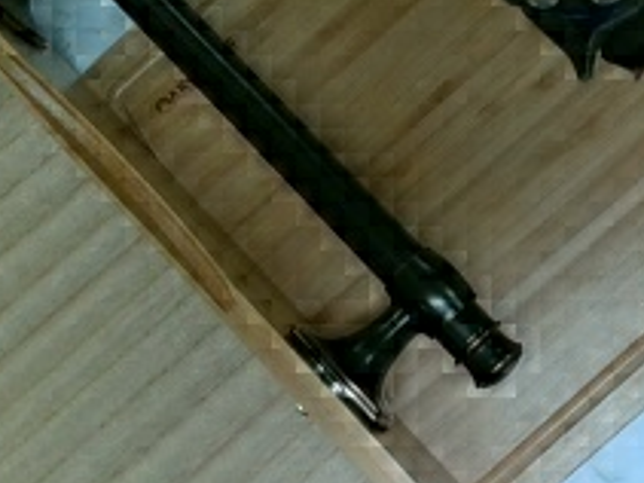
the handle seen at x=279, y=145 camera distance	39.5 cm
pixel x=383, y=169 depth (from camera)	45.2 cm
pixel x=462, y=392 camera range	43.4 cm
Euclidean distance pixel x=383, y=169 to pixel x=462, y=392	11.2 cm
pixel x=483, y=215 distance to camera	44.0 cm
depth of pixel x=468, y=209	44.2 cm
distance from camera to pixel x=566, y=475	42.2 cm
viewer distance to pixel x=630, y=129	43.1 cm
